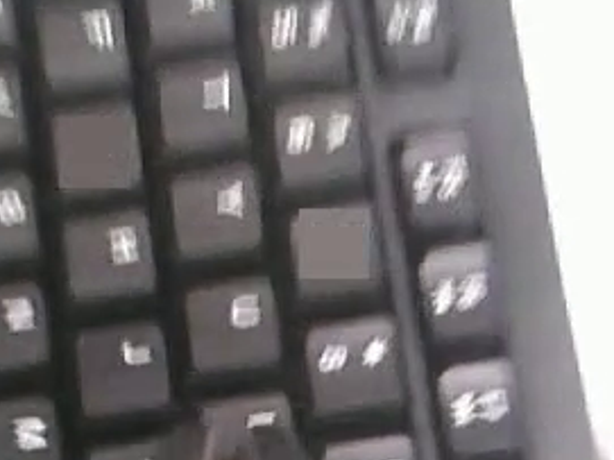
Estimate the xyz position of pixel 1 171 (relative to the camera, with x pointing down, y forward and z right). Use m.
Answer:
(-0.010, 0.187, -0.052)

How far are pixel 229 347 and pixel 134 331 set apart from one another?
1.6 cm

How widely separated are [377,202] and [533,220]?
2.6 cm

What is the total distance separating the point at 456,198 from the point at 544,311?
23 millimetres

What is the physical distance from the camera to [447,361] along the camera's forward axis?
0.183 m

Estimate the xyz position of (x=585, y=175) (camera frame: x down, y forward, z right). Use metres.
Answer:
(-0.010, 0.213, 0.051)

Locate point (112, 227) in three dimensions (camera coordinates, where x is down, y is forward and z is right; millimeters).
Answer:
(0, 185, -33)

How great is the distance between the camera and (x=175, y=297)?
184 mm

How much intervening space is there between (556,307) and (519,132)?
0.030 m

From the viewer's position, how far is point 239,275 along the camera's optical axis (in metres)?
0.185

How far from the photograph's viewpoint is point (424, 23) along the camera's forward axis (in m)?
0.193

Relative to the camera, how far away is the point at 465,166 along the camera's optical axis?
0.619ft

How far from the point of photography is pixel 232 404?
18.0cm

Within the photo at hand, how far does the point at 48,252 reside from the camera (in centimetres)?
18.4

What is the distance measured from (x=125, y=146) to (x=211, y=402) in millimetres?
45

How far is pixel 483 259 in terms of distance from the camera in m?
0.185

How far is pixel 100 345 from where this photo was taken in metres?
0.180

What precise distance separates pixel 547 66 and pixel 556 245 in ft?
0.142
